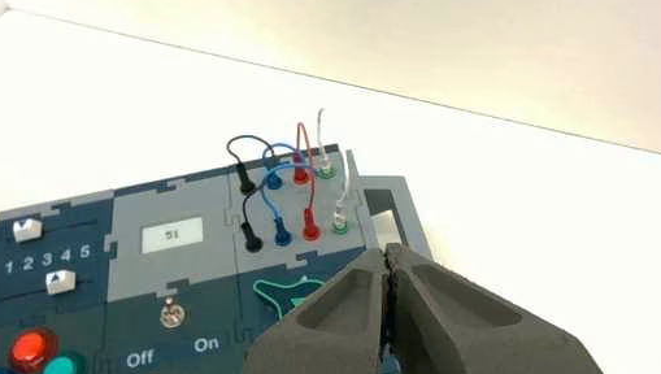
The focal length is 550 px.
lens-to-point at (183, 256) distance (inches): 17.2
the box at pixel (198, 351) camera range (inches): 15.3
distance camera to the small display at pixel (170, 234) (inches): 17.8
